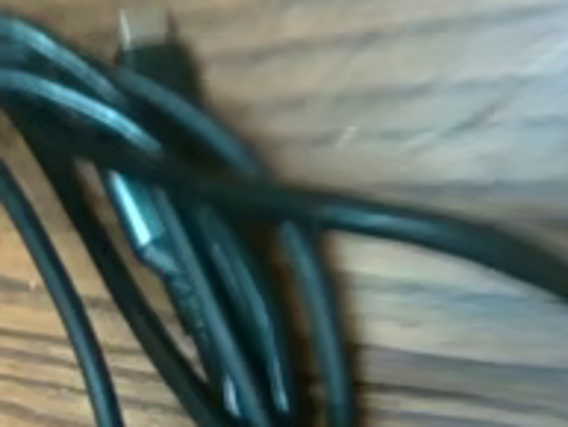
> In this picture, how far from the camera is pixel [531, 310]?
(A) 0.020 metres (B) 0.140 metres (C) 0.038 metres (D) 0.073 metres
B
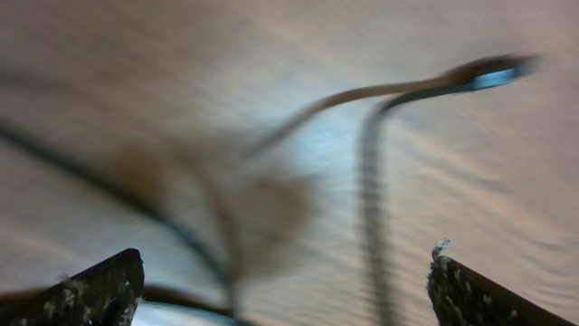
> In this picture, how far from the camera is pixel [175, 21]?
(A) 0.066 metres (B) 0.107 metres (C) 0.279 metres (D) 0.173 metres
B
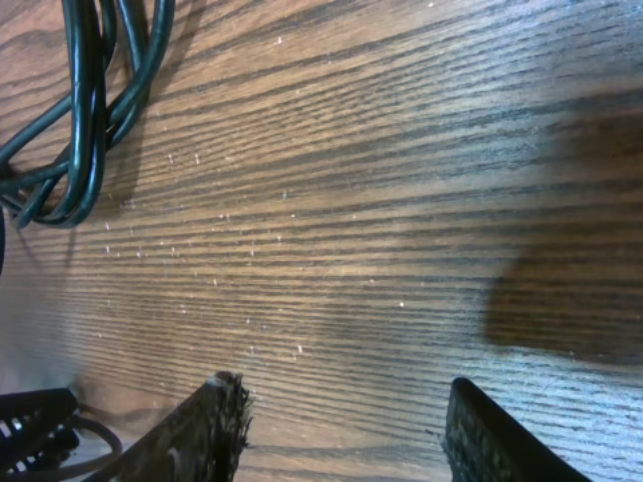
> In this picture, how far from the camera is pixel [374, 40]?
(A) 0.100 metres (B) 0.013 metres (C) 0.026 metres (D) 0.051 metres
A
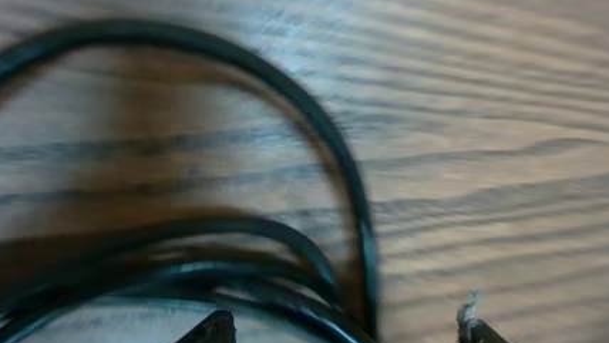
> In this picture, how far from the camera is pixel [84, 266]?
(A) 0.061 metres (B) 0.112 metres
B
